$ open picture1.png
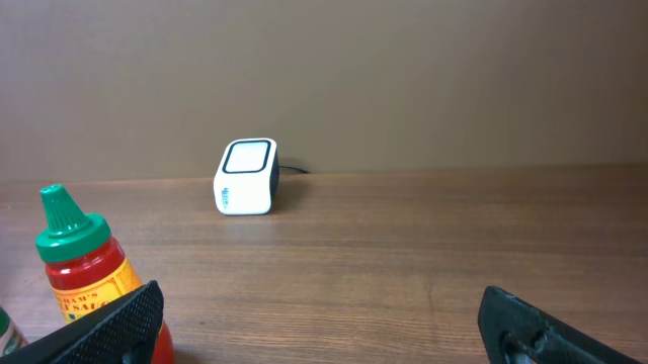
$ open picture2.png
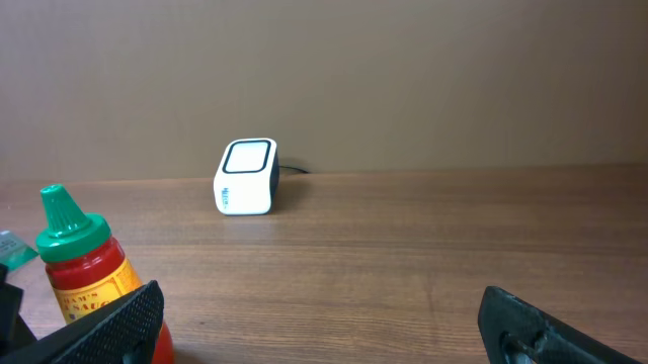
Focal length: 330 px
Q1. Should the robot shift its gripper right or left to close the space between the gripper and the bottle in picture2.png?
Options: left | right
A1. left

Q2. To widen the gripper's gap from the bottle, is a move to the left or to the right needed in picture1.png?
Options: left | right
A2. right

